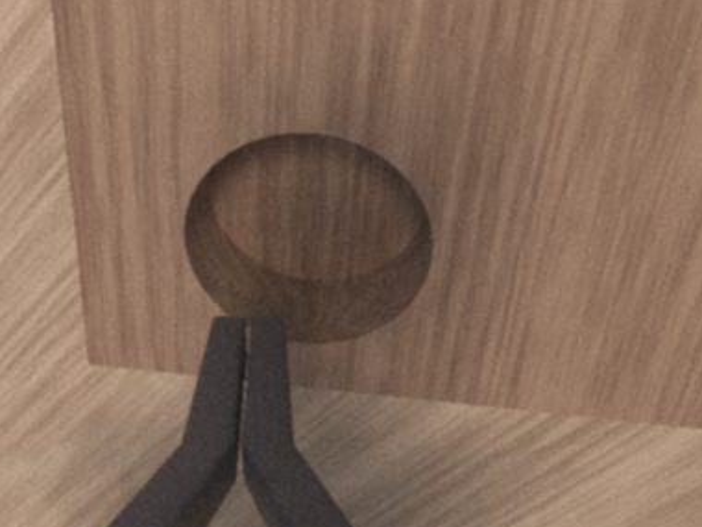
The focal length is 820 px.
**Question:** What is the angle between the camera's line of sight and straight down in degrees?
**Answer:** About 34 deg.

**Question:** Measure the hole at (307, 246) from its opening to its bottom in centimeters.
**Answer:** About 2.2cm.

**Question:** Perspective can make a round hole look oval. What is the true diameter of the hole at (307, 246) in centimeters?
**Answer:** About 4.7cm.

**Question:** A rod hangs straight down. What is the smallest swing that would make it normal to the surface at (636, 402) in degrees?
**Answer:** About 0 deg.

